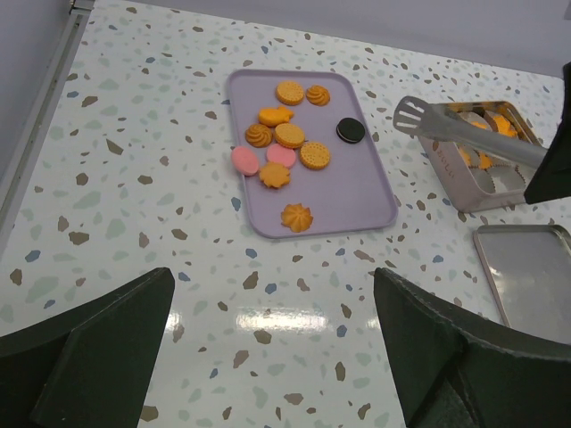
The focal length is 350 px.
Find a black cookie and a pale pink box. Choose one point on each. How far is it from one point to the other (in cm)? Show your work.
Black cookie: at (350, 130), depth ~ 56.2 cm
Pale pink box: at (456, 174), depth ~ 54.0 cm
Difference in the image plane ~ 17.8 cm
Depth difference = 56.2 - 54.0 = 2.2 cm
Distance = sqrt(difference in the image plane**2 + depth difference**2) = sqrt(17.8**2 + 2.2**2) = 17.9 cm
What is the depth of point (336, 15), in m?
0.680
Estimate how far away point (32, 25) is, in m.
0.503
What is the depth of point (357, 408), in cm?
38.4
